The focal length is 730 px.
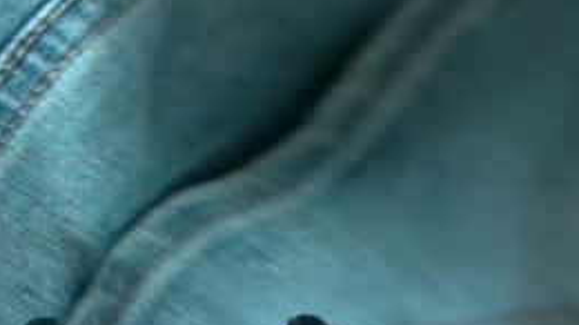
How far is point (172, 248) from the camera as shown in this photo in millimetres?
158

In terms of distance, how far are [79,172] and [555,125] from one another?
0.348 feet

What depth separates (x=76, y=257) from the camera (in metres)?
0.154

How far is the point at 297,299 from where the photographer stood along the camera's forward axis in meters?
0.169

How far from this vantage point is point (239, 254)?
6.39 inches

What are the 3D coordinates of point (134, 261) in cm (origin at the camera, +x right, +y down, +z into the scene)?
(-3.4, 2.2, 15.7)

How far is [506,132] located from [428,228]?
2.7 cm

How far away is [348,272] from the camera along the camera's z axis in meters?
0.170

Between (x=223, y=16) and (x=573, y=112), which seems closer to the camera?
(x=223, y=16)

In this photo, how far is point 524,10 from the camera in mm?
163

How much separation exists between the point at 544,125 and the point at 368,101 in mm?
42

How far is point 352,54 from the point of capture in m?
0.156

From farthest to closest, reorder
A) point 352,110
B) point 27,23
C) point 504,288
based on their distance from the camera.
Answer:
point 504,288, point 352,110, point 27,23

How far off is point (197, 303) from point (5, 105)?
61 millimetres

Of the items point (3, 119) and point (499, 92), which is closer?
point (3, 119)

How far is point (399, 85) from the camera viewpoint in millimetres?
160

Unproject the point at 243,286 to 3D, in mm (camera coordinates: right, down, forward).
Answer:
(-11, 27, 165)

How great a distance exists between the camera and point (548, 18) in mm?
165

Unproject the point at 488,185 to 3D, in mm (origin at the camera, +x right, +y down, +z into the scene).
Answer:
(44, 5, 172)

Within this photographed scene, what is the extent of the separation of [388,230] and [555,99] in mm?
47

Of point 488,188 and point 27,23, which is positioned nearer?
point 27,23

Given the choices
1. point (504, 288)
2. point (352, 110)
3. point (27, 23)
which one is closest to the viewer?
point (27, 23)

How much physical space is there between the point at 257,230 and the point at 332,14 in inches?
1.95
